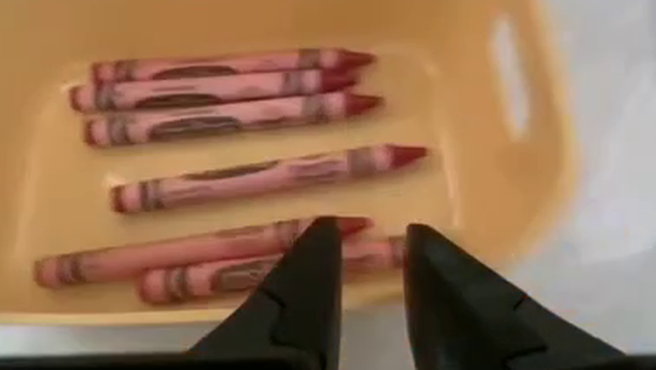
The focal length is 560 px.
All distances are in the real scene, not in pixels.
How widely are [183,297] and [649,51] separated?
0.561 ft

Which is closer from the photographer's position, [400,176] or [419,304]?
[419,304]

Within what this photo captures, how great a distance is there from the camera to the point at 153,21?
0.174m

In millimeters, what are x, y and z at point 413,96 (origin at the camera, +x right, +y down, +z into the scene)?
(28, -29, 181)

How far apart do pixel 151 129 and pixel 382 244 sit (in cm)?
8.0

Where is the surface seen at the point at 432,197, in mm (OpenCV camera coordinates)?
(31, 3, 169)

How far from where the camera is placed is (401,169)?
0.172 meters

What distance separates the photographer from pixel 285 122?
0.578 ft

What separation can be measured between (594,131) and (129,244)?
148 mm

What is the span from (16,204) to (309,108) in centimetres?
9.6

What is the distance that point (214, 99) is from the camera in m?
0.177

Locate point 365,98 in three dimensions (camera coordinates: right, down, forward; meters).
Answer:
(0.012, -0.028, 0.177)

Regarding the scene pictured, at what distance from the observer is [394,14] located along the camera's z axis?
0.580 feet

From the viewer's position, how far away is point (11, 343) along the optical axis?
16.4 cm

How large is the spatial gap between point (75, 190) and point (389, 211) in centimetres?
9.8

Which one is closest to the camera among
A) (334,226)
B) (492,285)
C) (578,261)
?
(492,285)

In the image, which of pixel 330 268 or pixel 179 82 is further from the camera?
pixel 179 82

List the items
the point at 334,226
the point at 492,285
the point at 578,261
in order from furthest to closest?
the point at 578,261 → the point at 334,226 → the point at 492,285

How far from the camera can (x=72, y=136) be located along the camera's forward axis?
7.10 inches

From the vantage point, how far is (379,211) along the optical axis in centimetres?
16.8

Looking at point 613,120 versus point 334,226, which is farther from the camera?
point 613,120

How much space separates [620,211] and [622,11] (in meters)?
0.077

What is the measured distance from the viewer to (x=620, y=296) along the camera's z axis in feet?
0.513
